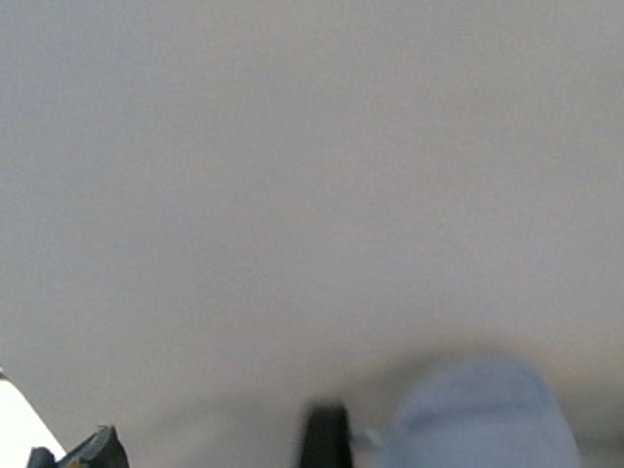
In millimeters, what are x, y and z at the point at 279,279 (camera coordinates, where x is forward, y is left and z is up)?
(353, 15, -21)

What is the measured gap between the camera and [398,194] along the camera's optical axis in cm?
31.2

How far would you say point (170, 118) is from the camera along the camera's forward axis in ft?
0.97

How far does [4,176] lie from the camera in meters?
0.32

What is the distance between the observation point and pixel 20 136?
307mm

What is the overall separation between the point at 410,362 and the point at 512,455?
0.282 ft

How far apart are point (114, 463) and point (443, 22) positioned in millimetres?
201

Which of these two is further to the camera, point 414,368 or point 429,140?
point 414,368

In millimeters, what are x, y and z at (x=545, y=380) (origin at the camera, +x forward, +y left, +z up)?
(394, -123, -77)

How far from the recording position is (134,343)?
0.40 metres

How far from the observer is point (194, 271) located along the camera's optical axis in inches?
13.98

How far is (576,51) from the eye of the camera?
26.2 centimetres

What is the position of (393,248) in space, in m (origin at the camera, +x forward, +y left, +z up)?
(0.335, -0.036, -0.007)

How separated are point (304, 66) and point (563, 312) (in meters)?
0.17

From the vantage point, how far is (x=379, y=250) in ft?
1.10

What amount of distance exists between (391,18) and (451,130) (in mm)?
51

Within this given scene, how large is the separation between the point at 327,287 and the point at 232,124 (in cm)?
9.6

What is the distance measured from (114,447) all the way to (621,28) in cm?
22.3

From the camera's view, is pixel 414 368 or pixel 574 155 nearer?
pixel 574 155

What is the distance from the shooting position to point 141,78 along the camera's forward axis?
0.28m

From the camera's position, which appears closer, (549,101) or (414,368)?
(549,101)
